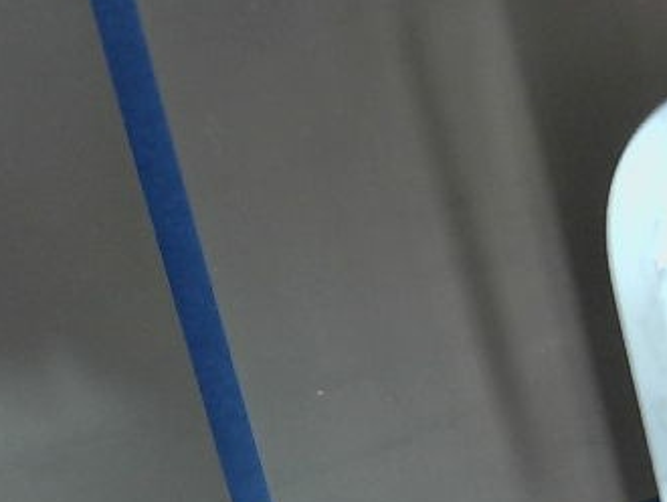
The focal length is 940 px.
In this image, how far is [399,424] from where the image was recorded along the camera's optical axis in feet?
0.843

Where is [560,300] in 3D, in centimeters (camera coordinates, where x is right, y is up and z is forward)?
(6.5, -1.4, 26.5)

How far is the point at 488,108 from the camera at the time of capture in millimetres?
253

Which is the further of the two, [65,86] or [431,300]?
[431,300]

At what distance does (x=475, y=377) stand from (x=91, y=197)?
4.48 inches

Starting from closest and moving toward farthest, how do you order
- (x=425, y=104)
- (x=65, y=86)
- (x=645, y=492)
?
(x=65, y=86), (x=425, y=104), (x=645, y=492)

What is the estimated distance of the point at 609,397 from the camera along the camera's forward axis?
273 mm

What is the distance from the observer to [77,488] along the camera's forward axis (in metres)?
0.237

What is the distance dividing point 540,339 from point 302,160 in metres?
0.086

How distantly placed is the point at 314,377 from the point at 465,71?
0.091m

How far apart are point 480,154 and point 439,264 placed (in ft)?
0.104

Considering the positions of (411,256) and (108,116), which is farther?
(411,256)

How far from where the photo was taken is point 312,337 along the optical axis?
0.248 metres

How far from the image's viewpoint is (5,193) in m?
0.225

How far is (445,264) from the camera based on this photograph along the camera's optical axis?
25.5 cm

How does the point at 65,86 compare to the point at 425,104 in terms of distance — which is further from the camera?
the point at 425,104

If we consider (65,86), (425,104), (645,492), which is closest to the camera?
(65,86)

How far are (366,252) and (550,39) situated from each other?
0.254 feet

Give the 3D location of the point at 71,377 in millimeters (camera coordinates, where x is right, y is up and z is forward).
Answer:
(-64, -31, 233)

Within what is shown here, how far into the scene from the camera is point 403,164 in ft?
0.816

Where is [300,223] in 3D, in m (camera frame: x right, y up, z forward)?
(-0.009, 0.007, 0.244)

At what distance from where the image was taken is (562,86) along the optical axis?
25.8 cm

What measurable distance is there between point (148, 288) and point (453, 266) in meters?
0.082
